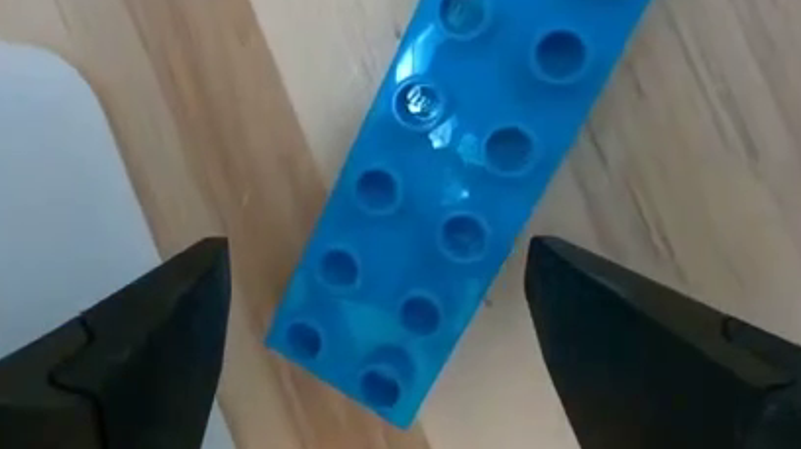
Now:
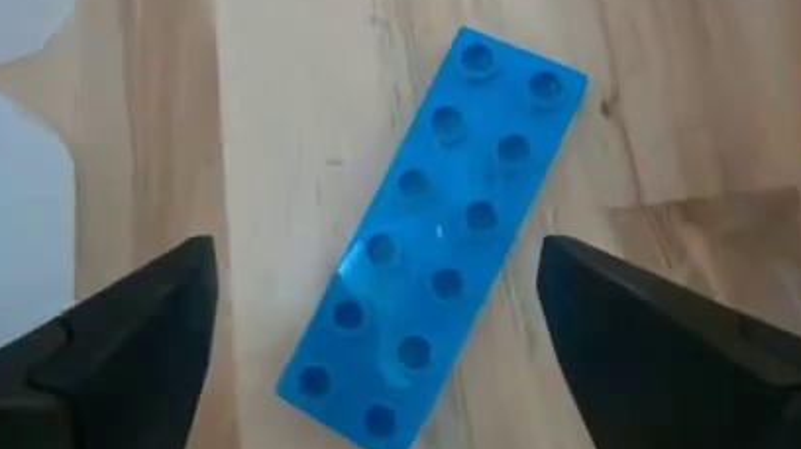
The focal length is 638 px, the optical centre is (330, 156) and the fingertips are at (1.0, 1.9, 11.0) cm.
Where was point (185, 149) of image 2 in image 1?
[206, 27]
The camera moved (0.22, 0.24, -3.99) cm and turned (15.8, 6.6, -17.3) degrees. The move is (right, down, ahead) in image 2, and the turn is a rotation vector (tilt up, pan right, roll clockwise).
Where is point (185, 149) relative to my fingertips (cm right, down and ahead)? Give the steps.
Same point in image 1: (206, 27)
Lens distortion: small
With the camera's turn undone = (206, 27) rotated by (-15.8, -6.6, 17.3) degrees = (151, 159)
Shift in x = 151 - 185 = -34 px
Pixels from centre = 151 - 330 = -179 px
Depth = (focal length × move right - pixels from centre × move ahead) / shift = (638 × 0.22 - (-179) × (-3.99)) / (-34) = (140.36 - 714.21) / (-34) = -573.85 / (-34) = 16.9 cm
Right of the camera = (x - centre x) × depth / focal length = (185 - 330) × 16.9 / 638 = -3.8 cm
Down from the camera = (y - centre y) × depth / focal length = (149 - 156) × 16.9 / 638 = -0.2 cm
From the fingertips = (right, down, depth) - fingertips = (-3.8, -0.2, 16.9) - (1.0, 1.9, 11.0) = (-4.8, -2.1, 5.9) cm
Between the fingers? no
